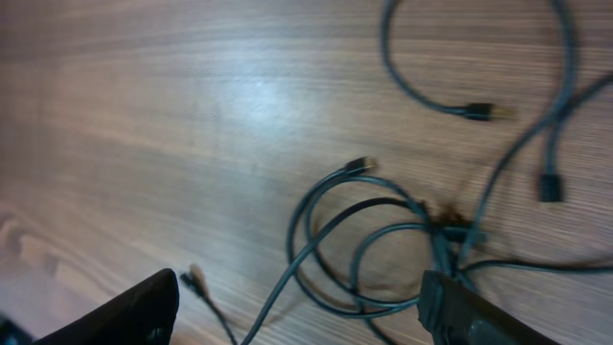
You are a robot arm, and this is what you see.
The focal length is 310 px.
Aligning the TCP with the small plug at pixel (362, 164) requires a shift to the right.
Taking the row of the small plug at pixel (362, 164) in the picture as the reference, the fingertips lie below it.
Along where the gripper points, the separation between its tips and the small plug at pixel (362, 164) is 20.9 cm.
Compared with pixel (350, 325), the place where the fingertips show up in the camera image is higher.
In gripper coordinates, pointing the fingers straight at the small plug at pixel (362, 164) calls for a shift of 5.7 cm to the right and 4.9 cm down.
